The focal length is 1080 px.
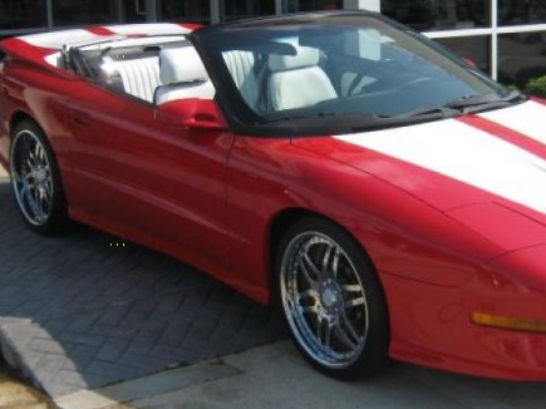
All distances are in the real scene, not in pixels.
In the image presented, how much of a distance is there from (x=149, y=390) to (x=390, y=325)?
43.0 inches

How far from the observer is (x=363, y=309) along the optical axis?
4390mm

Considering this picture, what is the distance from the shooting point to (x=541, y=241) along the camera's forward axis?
399 centimetres

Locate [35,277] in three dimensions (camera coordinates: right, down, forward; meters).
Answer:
(-1.29, 0.40, 6.04)

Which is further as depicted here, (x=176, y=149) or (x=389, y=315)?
(x=176, y=149)

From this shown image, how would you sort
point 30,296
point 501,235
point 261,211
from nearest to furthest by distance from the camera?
point 501,235 < point 261,211 < point 30,296

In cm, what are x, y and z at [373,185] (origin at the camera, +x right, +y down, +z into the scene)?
(40, -8, 432)

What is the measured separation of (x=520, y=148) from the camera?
466 centimetres

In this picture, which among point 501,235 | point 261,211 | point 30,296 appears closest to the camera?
point 501,235

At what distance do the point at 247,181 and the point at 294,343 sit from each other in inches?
29.5

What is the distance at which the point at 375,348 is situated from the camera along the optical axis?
14.1ft

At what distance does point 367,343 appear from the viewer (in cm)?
432

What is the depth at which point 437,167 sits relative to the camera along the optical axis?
4437 mm

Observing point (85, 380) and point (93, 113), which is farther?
point (93, 113)

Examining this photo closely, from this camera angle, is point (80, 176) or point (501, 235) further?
point (80, 176)

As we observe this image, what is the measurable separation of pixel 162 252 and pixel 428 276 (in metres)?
2.07

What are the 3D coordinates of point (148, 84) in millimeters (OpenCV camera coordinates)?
(-750, -727, 6601)

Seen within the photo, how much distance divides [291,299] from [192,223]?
792 mm

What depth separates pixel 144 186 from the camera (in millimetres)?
5623

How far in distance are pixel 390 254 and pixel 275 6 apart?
8151mm

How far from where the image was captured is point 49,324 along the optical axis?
5287 mm

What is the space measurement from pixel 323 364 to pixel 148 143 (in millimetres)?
1627

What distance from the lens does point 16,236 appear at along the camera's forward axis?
6.91 meters
